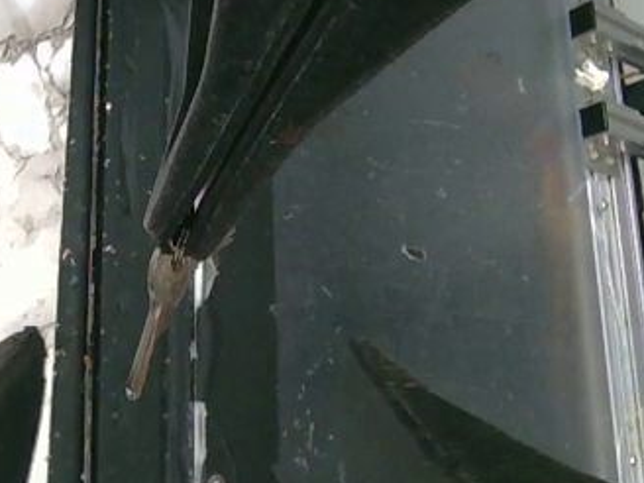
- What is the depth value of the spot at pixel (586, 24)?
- 82.0 cm
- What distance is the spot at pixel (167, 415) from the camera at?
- 44.3 cm
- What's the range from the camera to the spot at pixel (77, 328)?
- 41.9 cm
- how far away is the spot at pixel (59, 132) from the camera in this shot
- 43.4 cm
